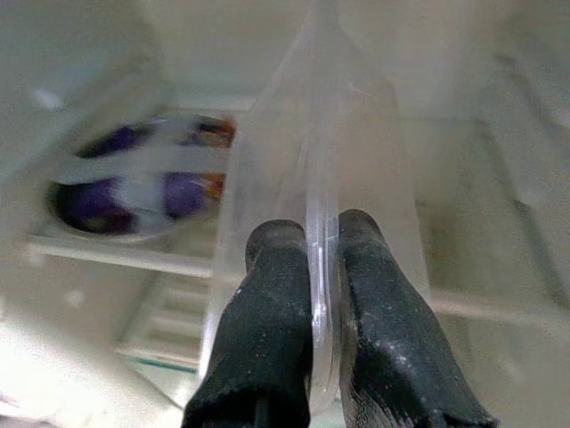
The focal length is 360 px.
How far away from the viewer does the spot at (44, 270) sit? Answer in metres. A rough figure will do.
about 0.30 metres
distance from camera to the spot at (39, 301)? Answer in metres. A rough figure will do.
about 0.30 metres
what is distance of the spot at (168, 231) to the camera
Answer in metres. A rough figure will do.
about 0.27 metres
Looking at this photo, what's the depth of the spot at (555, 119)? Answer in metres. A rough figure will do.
about 0.24 metres
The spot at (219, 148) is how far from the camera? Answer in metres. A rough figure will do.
about 0.29 metres
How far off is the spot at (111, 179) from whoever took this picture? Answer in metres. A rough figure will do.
about 0.28 metres
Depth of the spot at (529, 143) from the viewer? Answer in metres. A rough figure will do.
about 0.27 metres
